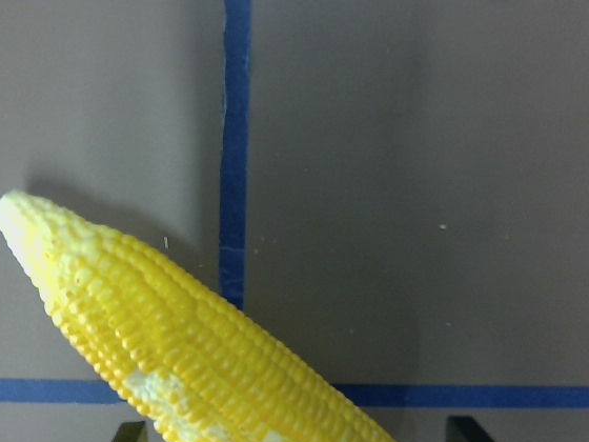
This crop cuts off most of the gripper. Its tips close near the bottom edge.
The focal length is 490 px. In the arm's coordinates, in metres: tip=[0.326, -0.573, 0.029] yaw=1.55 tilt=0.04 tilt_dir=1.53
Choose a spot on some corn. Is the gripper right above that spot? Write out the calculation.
Corn: pixel (227, 395)
Going straight down, the gripper lands at: (293, 429)
Offset right in the picture ≈ -0.021 m
Offset up in the picture ≈ 0.014 m
Picture right, in the arm's axes = (cos(yaw), sin(yaw)) = (cos(1.55), sin(1.55)) = (0.021, 1.000)
Picture up, in the arm's axes = (-sin(yaw), cos(yaw)) = (-1.000, 0.021)
Move = offset right × picture right + offset up × picture up = -0.021 × (0.021, 1.000) + 0.014 × (-1.000, 0.021) = (-0.014, -0.021) m
Target = tip + move = (0.326, -0.573) + (-0.014, -0.021) = (0.312, -0.594) m
Distance to move = √((-0.014)² + (-0.021)²) = 0.025 m
Lined up (within 0.02 m)? 0.025 ≥ 0.02, so no
